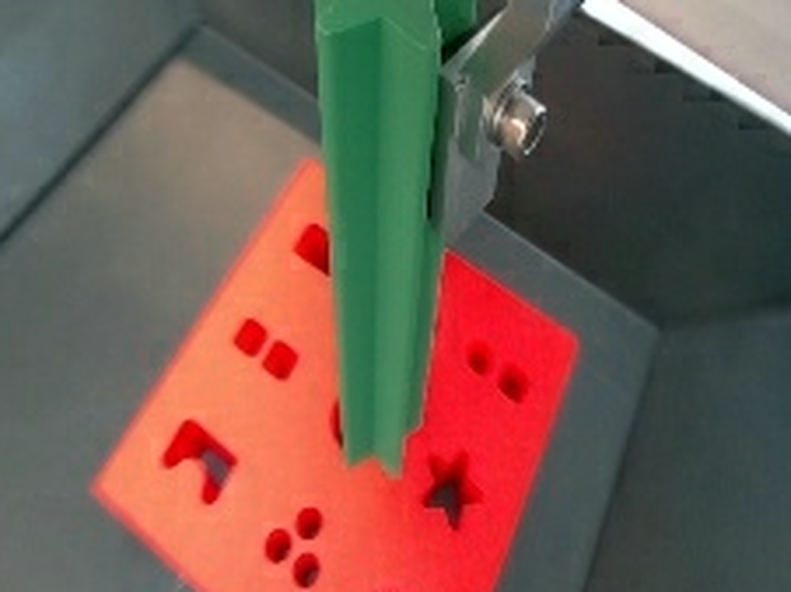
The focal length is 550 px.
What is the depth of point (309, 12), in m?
0.483
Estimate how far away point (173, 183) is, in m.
0.481
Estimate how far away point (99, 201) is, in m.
0.470
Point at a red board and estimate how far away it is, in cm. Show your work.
Location: (232, 471)
Opposite edges: (184, 349), (505, 556)
Size in pixels = sqrt((505 - 184)^2 + (556 - 349)^2) = 382 px
True size: about 22.9 cm
Depth = focal length * true size / size in pixels = 550 * 22.9 / 382 = 33.0 cm
